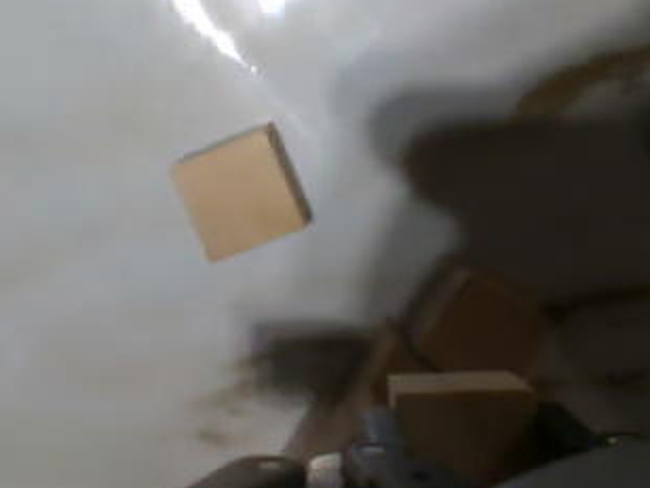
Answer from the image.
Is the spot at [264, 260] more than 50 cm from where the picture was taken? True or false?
False
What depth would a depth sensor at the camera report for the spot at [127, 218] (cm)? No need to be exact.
30 cm or so.
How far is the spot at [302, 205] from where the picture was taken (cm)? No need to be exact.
It's roughly 28 cm from the lens.
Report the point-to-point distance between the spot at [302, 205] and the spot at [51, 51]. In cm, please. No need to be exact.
Just about 9 cm.
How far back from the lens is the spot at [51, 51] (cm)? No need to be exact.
It's roughly 29 cm from the lens.
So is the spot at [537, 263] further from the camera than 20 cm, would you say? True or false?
True
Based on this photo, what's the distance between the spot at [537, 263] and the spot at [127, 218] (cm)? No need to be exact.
About 13 cm.
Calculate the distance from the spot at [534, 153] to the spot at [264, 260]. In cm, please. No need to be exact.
Approximately 9 cm.
